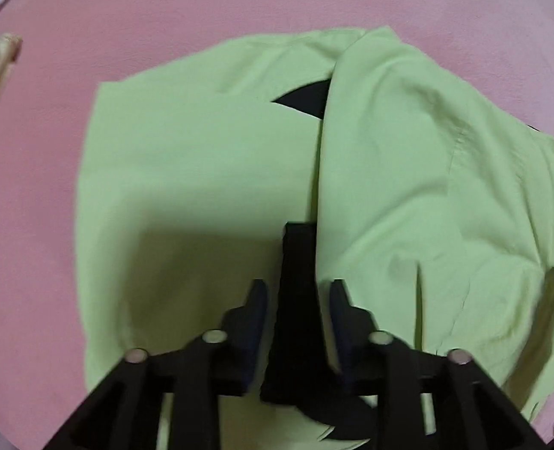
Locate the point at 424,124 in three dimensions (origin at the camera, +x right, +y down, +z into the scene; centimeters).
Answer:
(11.7, -8.1, 17.6)

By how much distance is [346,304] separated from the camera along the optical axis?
3.88 inches

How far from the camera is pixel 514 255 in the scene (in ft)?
0.64

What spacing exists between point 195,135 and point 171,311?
0.11 metres

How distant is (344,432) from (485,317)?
17.0 centimetres

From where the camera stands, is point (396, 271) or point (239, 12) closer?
point (396, 271)

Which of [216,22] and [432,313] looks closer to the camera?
[432,313]

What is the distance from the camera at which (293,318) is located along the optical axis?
140 mm

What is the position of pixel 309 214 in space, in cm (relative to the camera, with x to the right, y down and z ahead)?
(2.0, -0.7, 16.2)

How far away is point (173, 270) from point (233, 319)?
0.244 feet

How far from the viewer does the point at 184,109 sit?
6.03 inches

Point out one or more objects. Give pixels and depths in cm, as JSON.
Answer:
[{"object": "light green jacket", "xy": [194, 171], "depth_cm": 15.3}]

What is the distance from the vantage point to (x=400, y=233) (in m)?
0.16

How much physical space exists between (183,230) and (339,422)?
6.74 inches

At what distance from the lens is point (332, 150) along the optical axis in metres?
0.16

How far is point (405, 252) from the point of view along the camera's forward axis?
6.32 inches

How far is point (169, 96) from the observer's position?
0.15 metres
